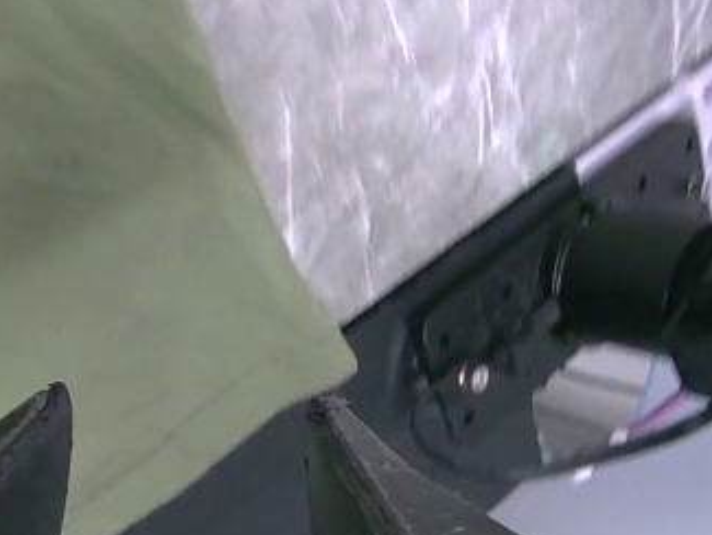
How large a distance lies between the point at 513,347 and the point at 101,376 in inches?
7.44

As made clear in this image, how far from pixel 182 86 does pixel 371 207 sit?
9.4 centimetres

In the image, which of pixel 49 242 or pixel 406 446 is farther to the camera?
pixel 406 446

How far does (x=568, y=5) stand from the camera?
39.9 cm

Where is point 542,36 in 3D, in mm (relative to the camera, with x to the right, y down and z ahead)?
(78, -99, 391)

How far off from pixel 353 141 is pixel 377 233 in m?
0.038

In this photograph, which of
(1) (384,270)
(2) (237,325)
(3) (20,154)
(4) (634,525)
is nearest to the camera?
(3) (20,154)

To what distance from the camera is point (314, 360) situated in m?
0.327

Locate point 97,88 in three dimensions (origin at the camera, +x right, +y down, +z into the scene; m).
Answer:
(-0.081, -0.056, 0.262)

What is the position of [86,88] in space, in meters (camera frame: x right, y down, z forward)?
(-0.083, -0.056, 0.259)

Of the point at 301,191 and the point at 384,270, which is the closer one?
the point at 301,191

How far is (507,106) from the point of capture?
15.09 inches

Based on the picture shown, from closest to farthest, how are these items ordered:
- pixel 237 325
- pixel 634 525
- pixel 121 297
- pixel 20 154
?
pixel 20 154
pixel 121 297
pixel 237 325
pixel 634 525

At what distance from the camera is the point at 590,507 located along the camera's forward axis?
1.531 feet

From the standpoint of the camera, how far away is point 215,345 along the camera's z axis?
30.3 cm

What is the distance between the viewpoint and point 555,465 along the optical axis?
40.1 centimetres

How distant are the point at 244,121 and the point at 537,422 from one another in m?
0.215

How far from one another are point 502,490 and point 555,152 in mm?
157

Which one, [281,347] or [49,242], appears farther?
[281,347]

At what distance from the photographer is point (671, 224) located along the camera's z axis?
37.0 cm

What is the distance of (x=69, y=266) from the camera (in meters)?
0.263

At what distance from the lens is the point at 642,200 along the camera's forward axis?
17.30 inches

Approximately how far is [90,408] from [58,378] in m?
0.017
